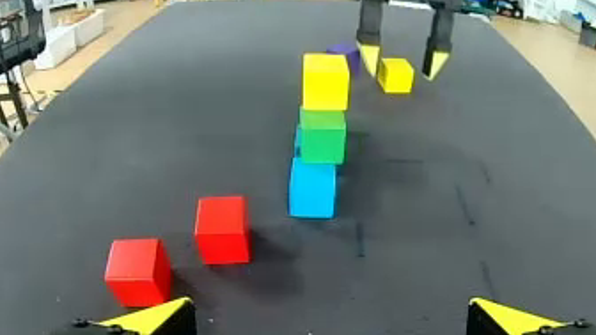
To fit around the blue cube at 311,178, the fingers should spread 3 cm.
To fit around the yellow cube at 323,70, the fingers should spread 3 cm.
